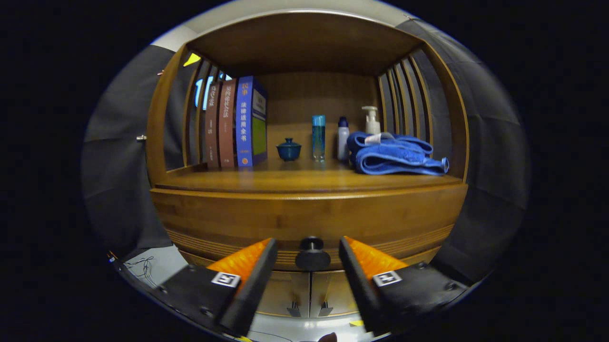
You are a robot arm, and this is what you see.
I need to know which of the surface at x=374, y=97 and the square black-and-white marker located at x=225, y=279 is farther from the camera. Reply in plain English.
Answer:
The surface at x=374, y=97 is farther.
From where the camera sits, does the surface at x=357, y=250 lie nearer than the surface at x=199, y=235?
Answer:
yes
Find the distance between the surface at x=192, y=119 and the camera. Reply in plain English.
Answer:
It's roughly 70.7cm from the lens.
